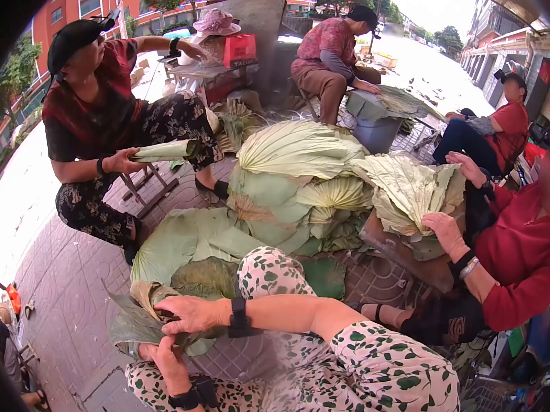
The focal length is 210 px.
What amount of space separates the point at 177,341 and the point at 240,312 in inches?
5.67

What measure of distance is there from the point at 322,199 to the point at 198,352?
710 mm

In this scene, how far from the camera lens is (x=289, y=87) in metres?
1.442

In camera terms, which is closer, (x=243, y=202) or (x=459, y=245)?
(x=459, y=245)

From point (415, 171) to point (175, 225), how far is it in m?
0.967

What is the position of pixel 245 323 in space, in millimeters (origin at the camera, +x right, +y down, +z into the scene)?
(-54, 200, 322)

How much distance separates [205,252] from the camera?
73.9 centimetres

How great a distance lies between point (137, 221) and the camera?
34.80 inches

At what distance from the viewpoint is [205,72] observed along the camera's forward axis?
1110 mm

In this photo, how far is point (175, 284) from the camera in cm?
64.3

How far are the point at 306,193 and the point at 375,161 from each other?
0.279 m

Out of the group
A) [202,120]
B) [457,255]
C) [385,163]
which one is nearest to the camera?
[457,255]

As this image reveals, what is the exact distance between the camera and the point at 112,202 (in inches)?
40.45

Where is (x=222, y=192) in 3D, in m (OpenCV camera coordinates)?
(-0.253, -0.065, 1.003)

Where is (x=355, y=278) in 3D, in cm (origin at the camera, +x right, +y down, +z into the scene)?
(31.8, 29.0, 77.0)

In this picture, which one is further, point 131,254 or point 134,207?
point 134,207

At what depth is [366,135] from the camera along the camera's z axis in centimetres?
115.8

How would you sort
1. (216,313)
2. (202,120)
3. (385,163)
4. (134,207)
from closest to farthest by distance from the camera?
(216,313) → (385,163) → (202,120) → (134,207)

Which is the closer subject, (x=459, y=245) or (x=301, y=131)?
(x=459, y=245)

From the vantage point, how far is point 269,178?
0.751 m

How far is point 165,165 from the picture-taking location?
117.3 centimetres

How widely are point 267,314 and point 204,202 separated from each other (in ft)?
2.596

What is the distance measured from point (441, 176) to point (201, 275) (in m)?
0.895
